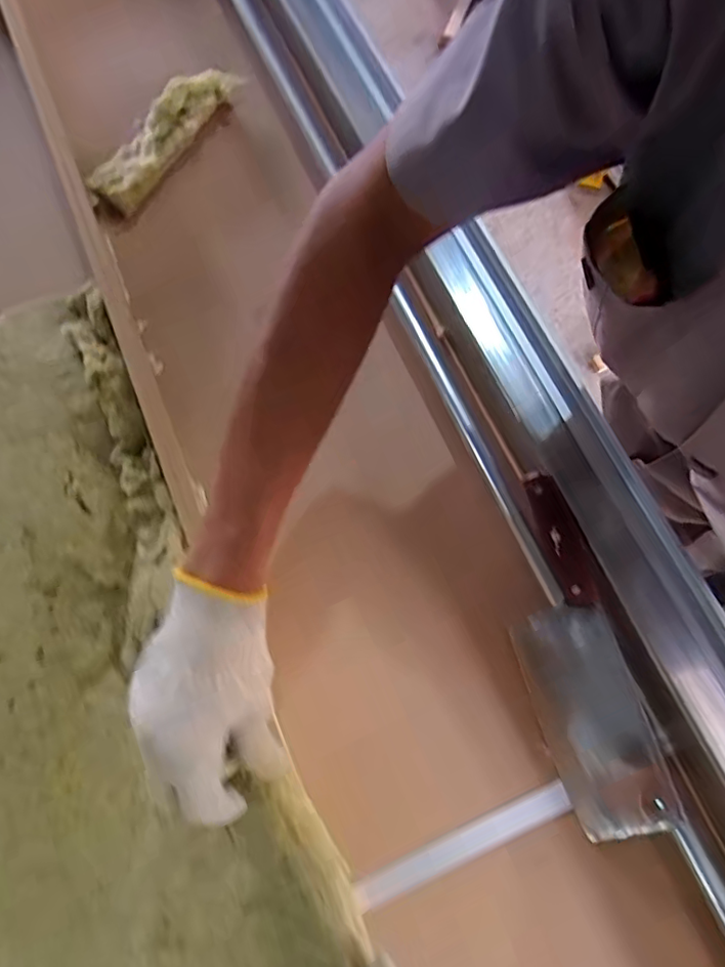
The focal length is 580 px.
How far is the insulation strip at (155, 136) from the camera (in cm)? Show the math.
Endpoints: (220, 70), (96, 212)
Physical size ≈ 22.1 cm
Size in pixels = √((220 − 96)² + (212 − 70)²) = 189 px
Distance = focal length × physical size ÷ size in pixels = 580 × 22.1 ÷ 189 = 67.8 cm
